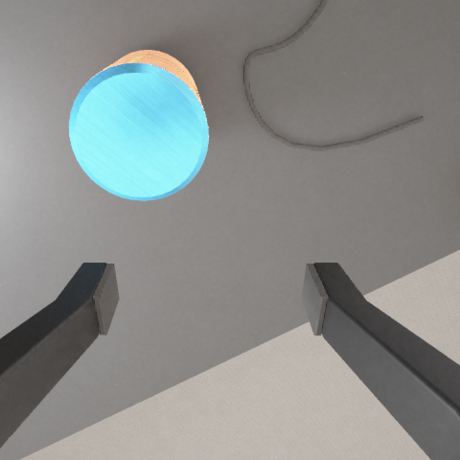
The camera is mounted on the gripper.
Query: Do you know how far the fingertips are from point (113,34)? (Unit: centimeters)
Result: 22.6 centimeters
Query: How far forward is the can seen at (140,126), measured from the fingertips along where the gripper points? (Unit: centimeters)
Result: 9.6 centimeters
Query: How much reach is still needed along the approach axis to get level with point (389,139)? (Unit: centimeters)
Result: 22.3 centimeters
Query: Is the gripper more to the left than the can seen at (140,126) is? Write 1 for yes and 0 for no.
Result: 0
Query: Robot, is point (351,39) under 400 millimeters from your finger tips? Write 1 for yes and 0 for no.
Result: 1
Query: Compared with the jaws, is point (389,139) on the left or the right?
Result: right
